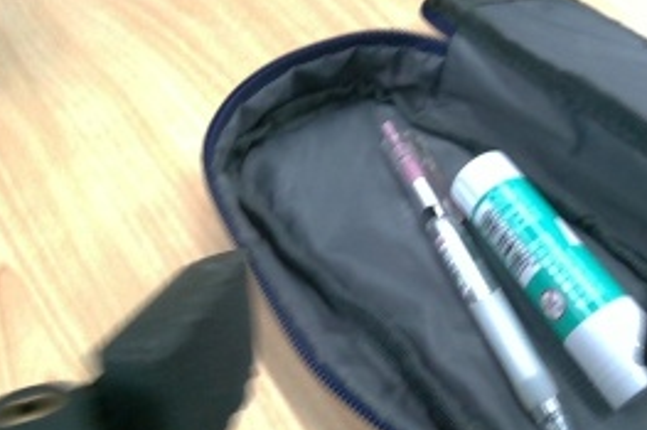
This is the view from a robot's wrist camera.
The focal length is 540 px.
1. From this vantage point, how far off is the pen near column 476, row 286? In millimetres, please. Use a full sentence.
The depth of the pen near column 476, row 286 is 185 mm.
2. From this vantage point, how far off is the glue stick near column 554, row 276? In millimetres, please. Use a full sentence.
The depth of the glue stick near column 554, row 276 is 171 mm.
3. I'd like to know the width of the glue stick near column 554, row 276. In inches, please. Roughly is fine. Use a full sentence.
The width across the glue stick near column 554, row 276 works out to 1 in.
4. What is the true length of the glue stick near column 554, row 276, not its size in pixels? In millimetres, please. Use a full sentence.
Physically, the glue stick near column 554, row 276 is about 94 mm in length.
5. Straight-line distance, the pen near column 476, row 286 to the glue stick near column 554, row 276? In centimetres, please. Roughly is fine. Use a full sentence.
The vector from the pen near column 476, row 286 to the glue stick near column 554, row 276 has a length of 3 cm.
